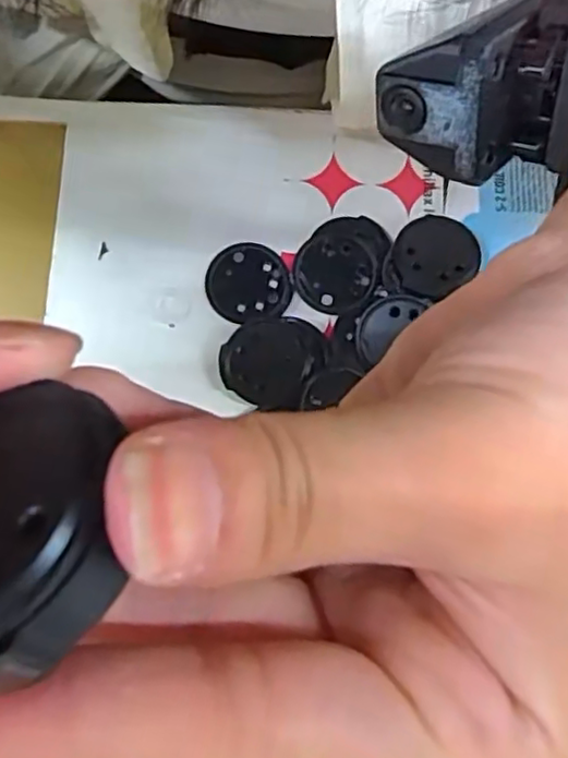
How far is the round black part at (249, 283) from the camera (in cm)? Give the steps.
Edge pixels: (204, 284), (292, 284)
Real size ~ 3.1 cm
Apparent size = 292 - 204 = 88 px
Focal length ~ 710 px
Depth = focal length * real size / apparent size = 710 * 3.1 / 88 = 25.0 cm
